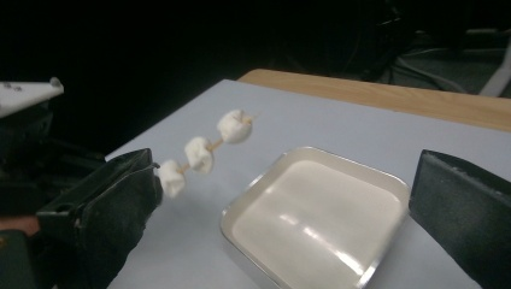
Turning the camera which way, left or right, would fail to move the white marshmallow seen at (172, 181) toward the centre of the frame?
right
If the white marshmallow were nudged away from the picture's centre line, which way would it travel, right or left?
left
